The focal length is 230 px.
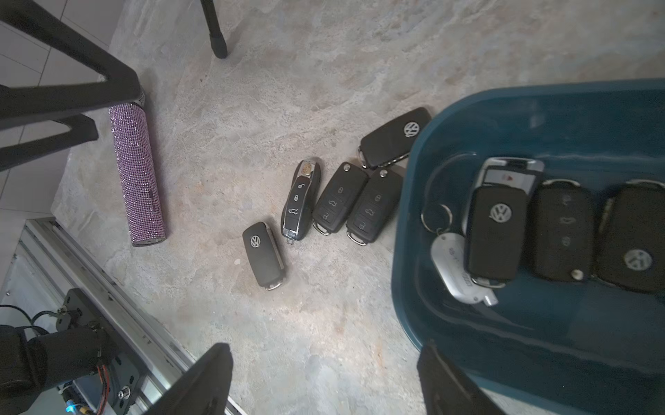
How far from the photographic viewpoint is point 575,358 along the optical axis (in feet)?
0.537

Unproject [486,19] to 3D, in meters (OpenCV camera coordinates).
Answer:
(0.148, -0.167, 0.212)

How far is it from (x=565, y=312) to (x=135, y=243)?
456mm

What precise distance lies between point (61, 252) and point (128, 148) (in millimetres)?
271

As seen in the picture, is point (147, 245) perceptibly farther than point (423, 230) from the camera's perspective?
Yes

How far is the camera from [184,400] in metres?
0.065

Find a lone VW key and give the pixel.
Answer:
[264, 253]

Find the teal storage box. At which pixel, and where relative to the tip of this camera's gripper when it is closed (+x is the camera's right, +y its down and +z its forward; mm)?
(414, 179), offset (61, -74, 65)

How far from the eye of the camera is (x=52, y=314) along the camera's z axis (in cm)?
36.3

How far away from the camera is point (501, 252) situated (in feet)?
0.547

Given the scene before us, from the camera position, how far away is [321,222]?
0.235 metres

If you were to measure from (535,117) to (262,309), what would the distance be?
11.38 inches

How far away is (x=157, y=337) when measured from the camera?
0.322 meters

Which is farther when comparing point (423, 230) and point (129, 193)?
point (129, 193)

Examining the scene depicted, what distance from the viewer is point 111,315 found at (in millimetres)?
347

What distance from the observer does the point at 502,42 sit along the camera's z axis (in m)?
0.206

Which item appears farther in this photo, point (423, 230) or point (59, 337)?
point (59, 337)

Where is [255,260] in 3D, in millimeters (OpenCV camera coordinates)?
(-75, 46, 257)

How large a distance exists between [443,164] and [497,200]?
0.052 m
